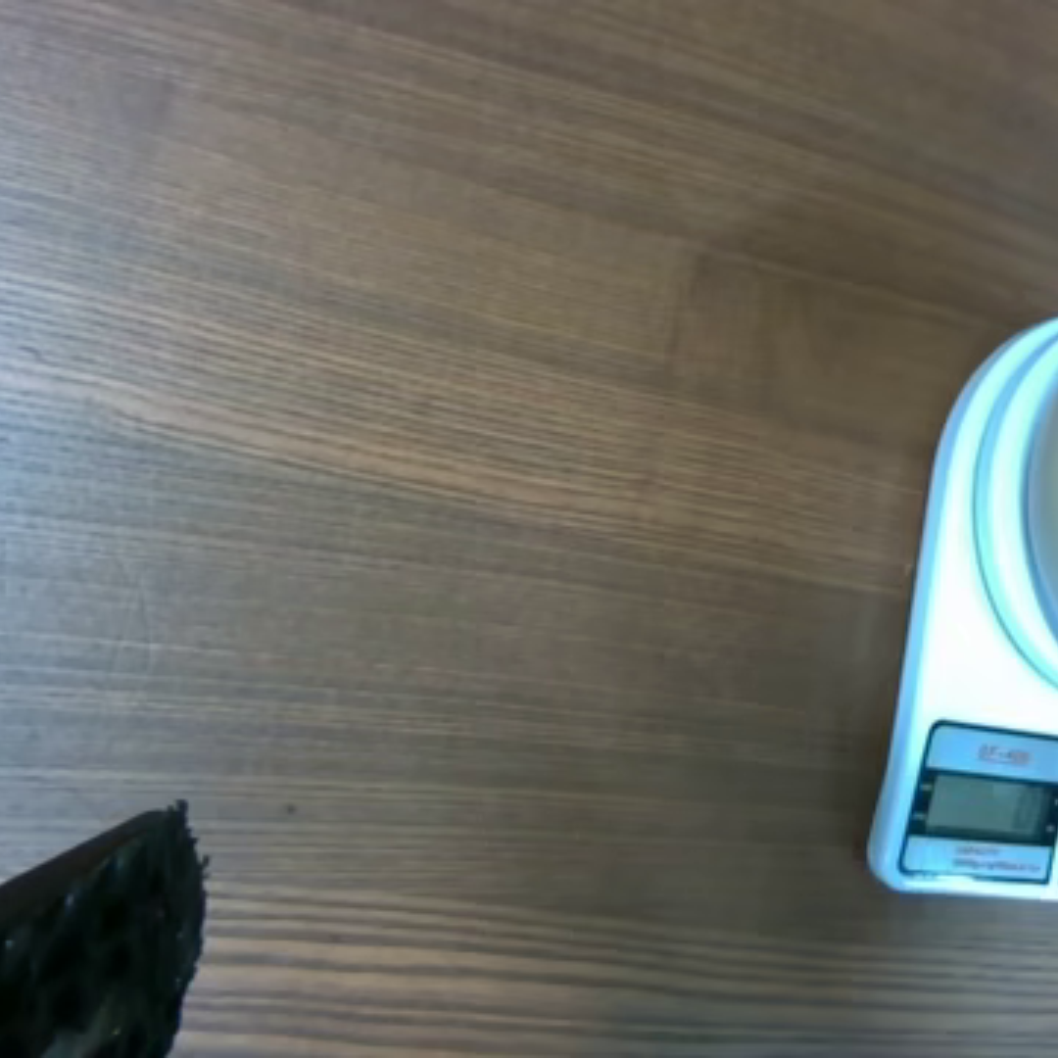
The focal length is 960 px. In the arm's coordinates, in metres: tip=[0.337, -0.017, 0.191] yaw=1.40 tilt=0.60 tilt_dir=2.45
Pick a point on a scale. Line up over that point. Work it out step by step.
Scale: at (1033, 759)
Where the gripper would land: (440, 677)
Offset right in the image: about 0.205 m
Offset up in the image: about -0.031 m
Image right, in the arm's axes = (cos(yaw), sin(yaw)) = (cos(1.40), sin(1.40)) = (0.170, 0.985)
Image up, in the arm's axes = (-sin(yaw), cos(yaw)) = (-0.985, 0.170)
Move = offset right * image right + offset up * image up = 0.205 * (0.170, 0.985) + (-0.031) * (-0.985, 0.170) = (0.065, 0.197) m
Target = tip + move = (0.337, -0.017) + (0.065, 0.197) = (0.402, 0.180) m
Length of the move = sqrt(0.065^2 + 0.197^2) = 0.207 m
Already lined up (within 0.02 m)? 0.207 >= 0.02, so no
